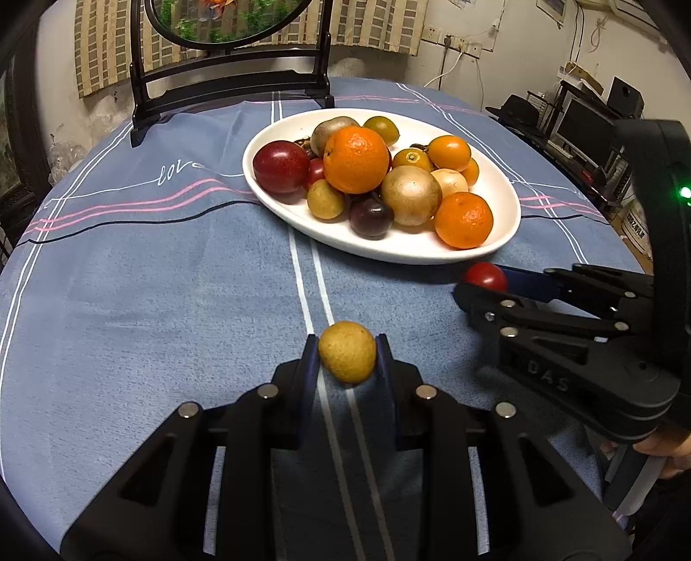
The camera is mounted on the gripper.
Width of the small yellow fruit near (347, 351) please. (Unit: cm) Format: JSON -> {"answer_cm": 2.8}
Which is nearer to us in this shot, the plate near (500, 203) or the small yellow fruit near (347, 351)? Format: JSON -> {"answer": "small yellow fruit"}
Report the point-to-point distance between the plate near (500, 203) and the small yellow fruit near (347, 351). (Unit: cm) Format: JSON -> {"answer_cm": 20.9}
